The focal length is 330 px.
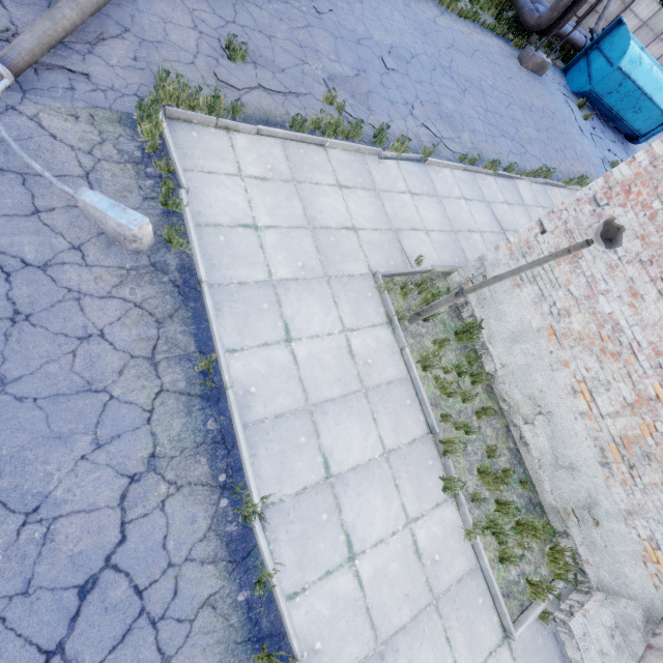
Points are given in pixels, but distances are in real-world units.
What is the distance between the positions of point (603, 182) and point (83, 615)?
312 inches

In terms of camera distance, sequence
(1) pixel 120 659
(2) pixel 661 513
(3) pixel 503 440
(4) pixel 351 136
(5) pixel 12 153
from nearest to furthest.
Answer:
(1) pixel 120 659 < (5) pixel 12 153 < (2) pixel 661 513 < (3) pixel 503 440 < (4) pixel 351 136

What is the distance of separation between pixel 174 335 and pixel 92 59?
15.2ft

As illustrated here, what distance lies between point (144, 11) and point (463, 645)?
11344mm

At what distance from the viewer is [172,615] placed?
10.8ft

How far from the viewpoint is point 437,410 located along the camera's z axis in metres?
5.79

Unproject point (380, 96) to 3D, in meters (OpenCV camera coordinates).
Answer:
(1.28, -6.12, 8.65)

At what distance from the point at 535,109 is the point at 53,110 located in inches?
670

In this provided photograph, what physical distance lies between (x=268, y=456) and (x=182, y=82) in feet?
19.2

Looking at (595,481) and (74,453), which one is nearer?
(74,453)

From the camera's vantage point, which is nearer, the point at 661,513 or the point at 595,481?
the point at 661,513

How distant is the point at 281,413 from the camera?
450 centimetres

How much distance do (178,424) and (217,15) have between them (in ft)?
26.7

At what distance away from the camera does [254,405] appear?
438cm

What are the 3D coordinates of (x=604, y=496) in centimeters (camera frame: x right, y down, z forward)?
(436, 264, 529)

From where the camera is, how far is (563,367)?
18.1 feet

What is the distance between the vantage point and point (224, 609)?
11.5 ft

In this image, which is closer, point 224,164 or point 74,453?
point 74,453

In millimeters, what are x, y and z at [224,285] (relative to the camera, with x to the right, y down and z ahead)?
(-1546, -665, 4781)

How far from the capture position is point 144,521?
3.45m

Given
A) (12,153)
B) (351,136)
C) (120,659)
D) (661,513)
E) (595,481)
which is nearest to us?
(120,659)

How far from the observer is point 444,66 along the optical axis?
1129 centimetres

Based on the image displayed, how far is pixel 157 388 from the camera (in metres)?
3.93
